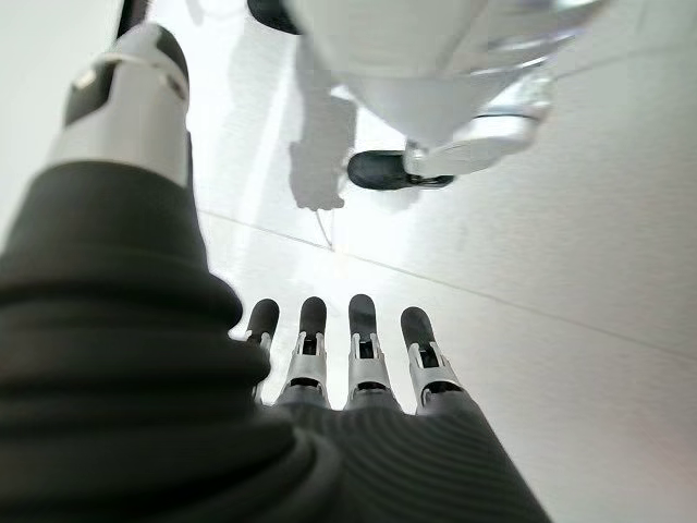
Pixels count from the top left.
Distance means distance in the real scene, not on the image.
Q1. Based on this photo, what's the distance between the spot at (178,25) and the spot at (493,172)? A rough figure will do. Use a full sentence.
A1. Measured point to point, the spot at (178,25) and the spot at (493,172) are 588mm apart.

Q2. At what distance from the camera does the spot at (178,25) appear? A rough figure will do. Use a full sentence.
A2. From the lens, the spot at (178,25) is about 572mm away.

Q3. Checking: how far is the spot at (607,495) from my camera right now? A rough figure will do. Use a full sentence.
A3. From the viewpoint of this photo, the spot at (607,495) is 702mm away.

Q4. what depth is the spot at (511,284) at
A rough figure will do. Use a full sentence.
A4. In camera coordinates, the spot at (511,284) has a depth of 646mm.

Q5. What's the depth to the spot at (625,451)? A rough figure will do. Use a full sentence.
A5. In camera coordinates, the spot at (625,451) has a depth of 692mm.

Q6. Work out how far the spot at (511,284) is from the spot at (304,110). A rough figure will do. Use a full sentence.
A6. The estimated distance from the spot at (304,110) to the spot at (511,284) is 491mm.

Q7. So how far is the spot at (607,495) from the spot at (533,375)? A rough figure will do. Use a full sentence.
A7. The actual distance between the spot at (607,495) and the spot at (533,375) is close to 305mm.

Q8. What's the depth to the spot at (304,110)? A rough figure will do. Use a full sentence.
A8. In this image, the depth of the spot at (304,110) is roughly 592mm.

